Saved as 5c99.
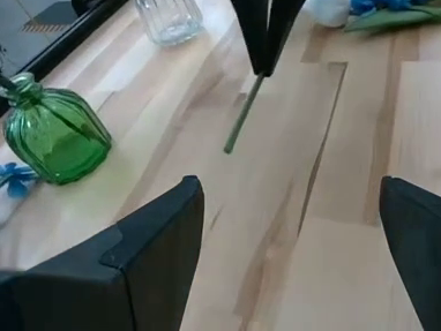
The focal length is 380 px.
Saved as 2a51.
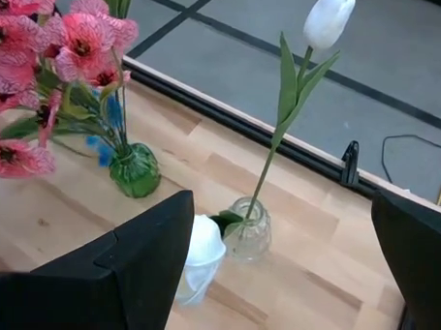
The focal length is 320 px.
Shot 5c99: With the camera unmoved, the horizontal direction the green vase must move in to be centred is right.
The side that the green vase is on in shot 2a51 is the left.
